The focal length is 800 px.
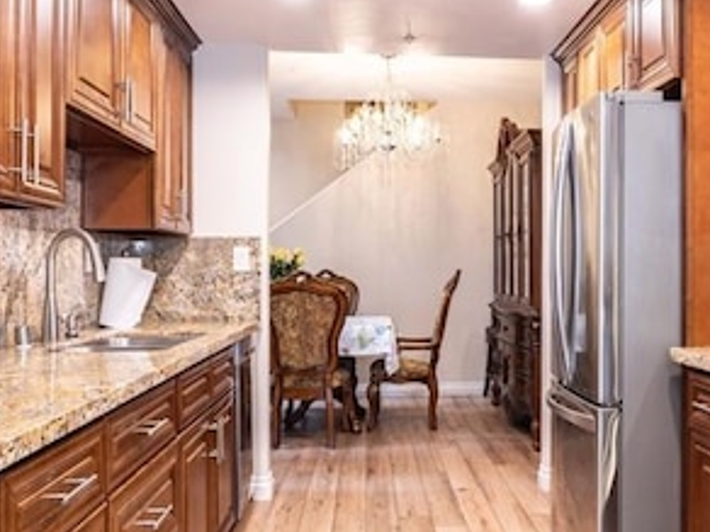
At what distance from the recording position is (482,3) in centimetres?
346

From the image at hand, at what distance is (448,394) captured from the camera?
7164mm

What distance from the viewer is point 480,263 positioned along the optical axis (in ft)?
24.3

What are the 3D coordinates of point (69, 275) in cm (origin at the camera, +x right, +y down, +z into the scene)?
(-118, 4, 353)

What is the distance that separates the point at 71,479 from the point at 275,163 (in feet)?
20.6

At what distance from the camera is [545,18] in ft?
11.9

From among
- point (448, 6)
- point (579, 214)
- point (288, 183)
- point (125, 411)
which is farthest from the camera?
point (288, 183)

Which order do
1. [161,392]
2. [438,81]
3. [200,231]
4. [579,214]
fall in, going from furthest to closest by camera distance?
1. [438,81]
2. [200,231]
3. [579,214]
4. [161,392]

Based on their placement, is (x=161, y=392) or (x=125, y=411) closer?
(x=125, y=411)

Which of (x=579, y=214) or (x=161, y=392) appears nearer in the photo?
(x=161, y=392)

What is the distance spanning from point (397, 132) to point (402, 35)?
189 cm

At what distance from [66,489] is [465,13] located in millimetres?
2758

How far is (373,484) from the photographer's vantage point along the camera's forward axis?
4.34 m

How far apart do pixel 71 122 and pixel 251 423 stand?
187 centimetres

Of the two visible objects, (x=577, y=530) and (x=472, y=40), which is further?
(x=472, y=40)

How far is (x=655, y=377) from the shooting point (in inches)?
102

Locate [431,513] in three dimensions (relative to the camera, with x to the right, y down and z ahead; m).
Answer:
(0.38, 1.19, 3.80)

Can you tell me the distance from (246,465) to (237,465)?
1.03 ft

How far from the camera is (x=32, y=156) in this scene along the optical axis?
2247mm

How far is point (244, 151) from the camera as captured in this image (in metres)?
4.25

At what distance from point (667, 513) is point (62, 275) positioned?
8.31 ft

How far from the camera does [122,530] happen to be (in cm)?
198

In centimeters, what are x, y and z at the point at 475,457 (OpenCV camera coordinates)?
(75, 119, 487)
